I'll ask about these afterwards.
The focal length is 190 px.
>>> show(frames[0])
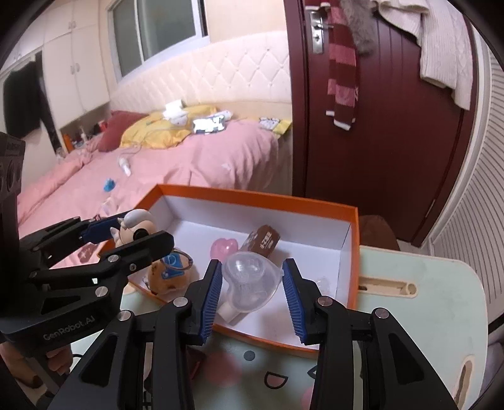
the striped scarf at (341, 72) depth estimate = 46.6 cm
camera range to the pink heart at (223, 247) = 20.7 cm
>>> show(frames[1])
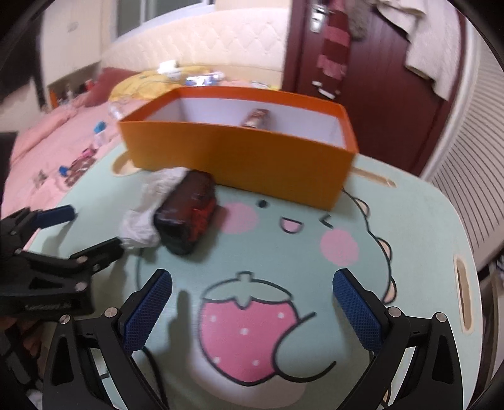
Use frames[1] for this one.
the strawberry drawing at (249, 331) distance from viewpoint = 10.8 cm
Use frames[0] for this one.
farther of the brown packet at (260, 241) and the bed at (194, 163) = The bed
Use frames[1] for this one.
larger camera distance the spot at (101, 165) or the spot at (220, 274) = The spot at (101, 165)
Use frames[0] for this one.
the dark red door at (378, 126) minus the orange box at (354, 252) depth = 44.4 cm
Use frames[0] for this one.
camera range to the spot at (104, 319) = 6.3 cm
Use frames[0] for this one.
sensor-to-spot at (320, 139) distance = 76.3 cm
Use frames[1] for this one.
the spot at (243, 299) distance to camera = 12.3 cm
